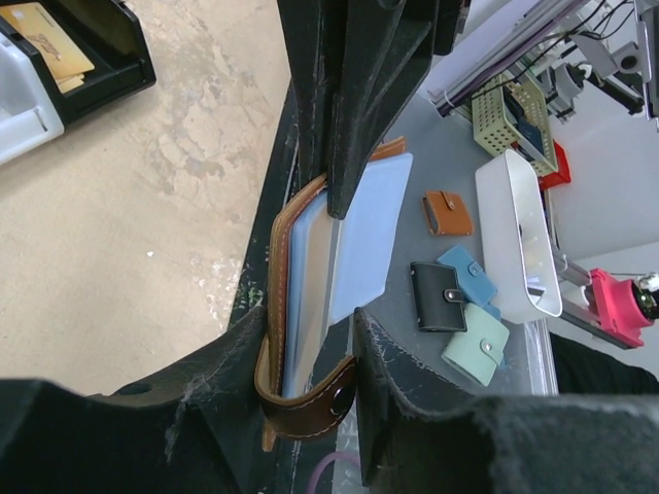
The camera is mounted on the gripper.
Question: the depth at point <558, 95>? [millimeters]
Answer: 1271 mm

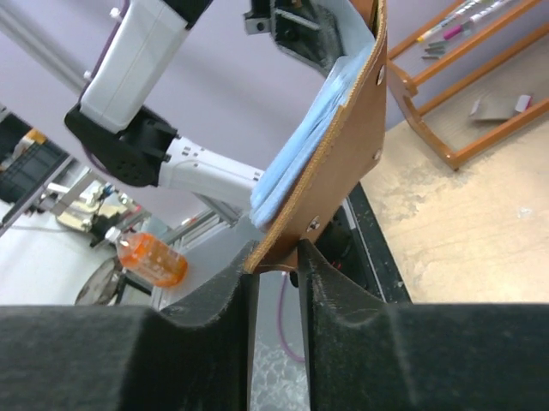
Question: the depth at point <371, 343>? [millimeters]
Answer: 37 mm

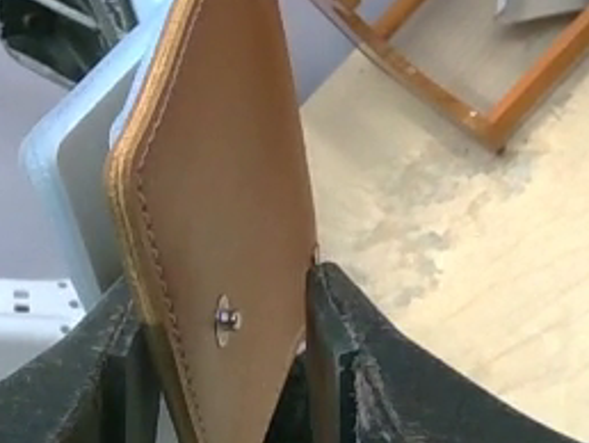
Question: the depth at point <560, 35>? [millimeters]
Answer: 590 mm

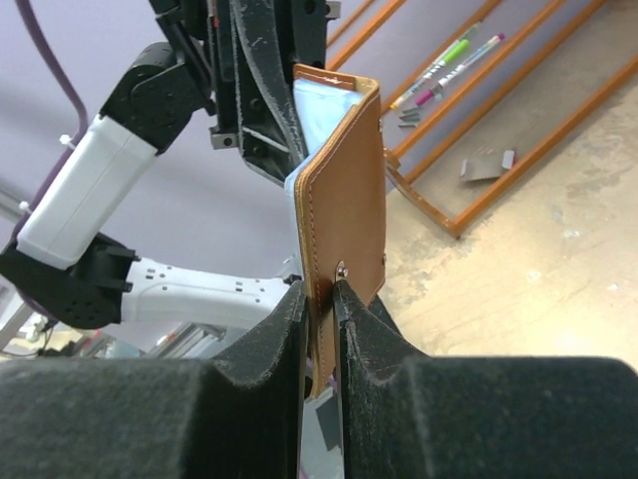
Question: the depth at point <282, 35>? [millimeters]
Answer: 227 mm

